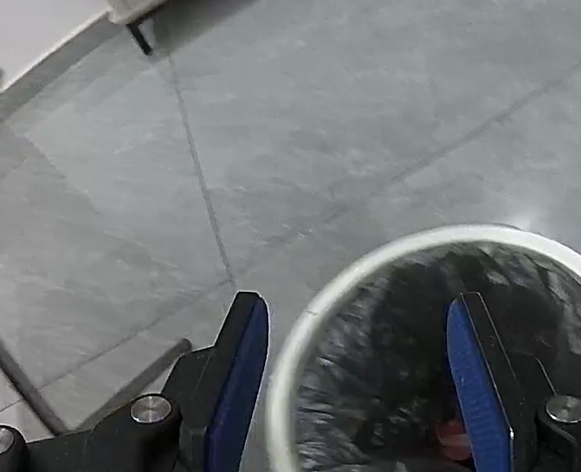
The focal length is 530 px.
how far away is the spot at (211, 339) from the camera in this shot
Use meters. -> Measured from the camera, the spot at (211, 339) is 0.749 metres away.
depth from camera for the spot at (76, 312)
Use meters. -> Seen from the camera, the spot at (76, 312) lies at a depth of 0.916 metres.
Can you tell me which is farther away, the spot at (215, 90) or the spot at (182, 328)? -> For the spot at (215, 90) versus the spot at (182, 328), the deeper object is the spot at (215, 90).
